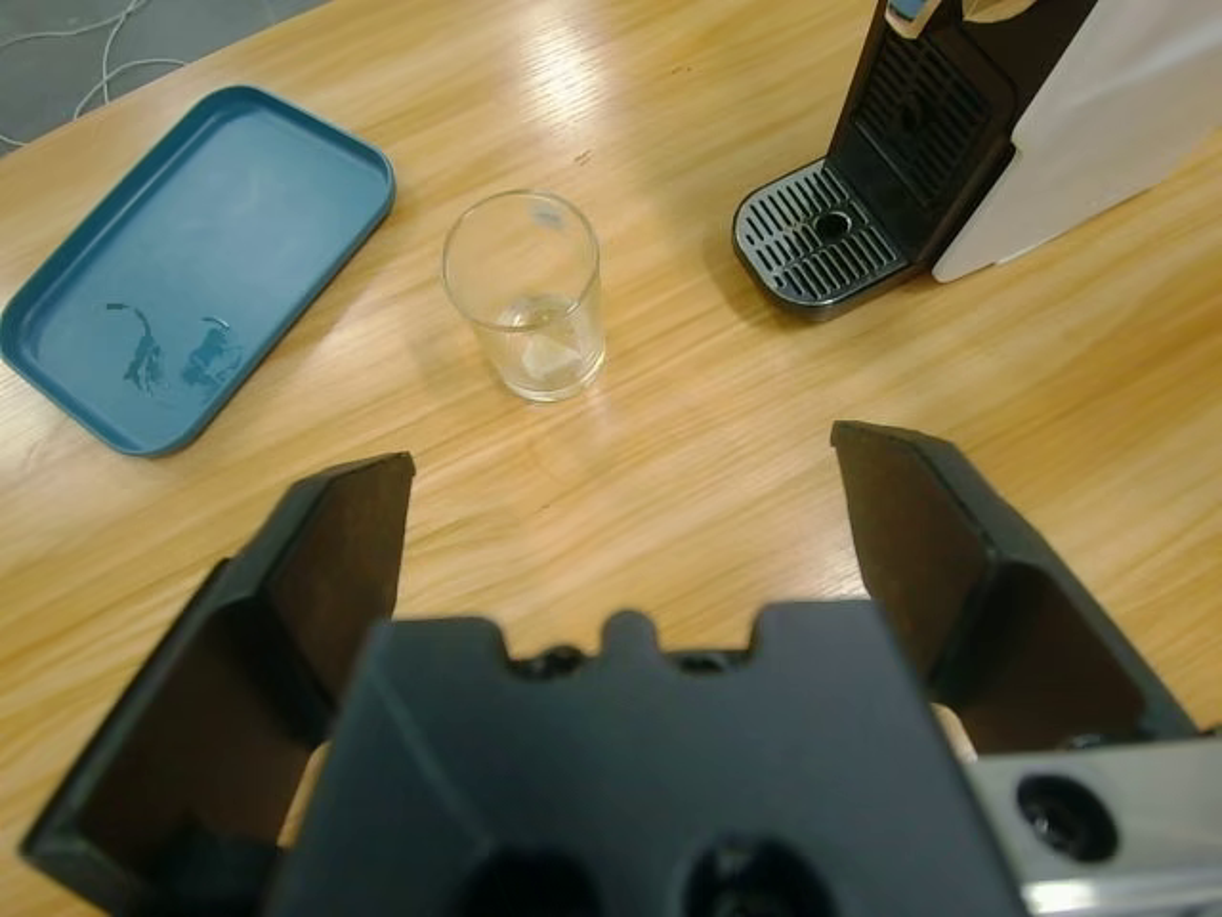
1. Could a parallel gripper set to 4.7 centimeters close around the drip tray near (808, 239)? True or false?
False.
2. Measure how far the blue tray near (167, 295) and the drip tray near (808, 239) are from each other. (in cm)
39.3 centimeters
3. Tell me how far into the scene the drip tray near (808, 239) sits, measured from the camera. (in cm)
Depth: 31.6 centimeters.
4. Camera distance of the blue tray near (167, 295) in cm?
About 35.3 centimeters from the camera.
